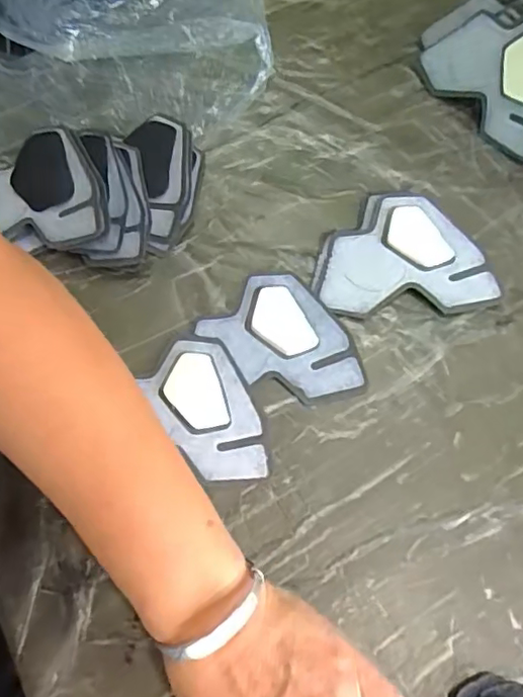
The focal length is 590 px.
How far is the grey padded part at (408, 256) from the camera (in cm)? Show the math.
Endpoints: (313, 289), (499, 285)
True span ≈ 13.8 cm
Span in pixels = √((499 − 313)² + (289 − 285)²) = 186 px
Depth = focal length × true span ÷ span in pixels = 590 × 13.8 ÷ 186 = 43.8 cm
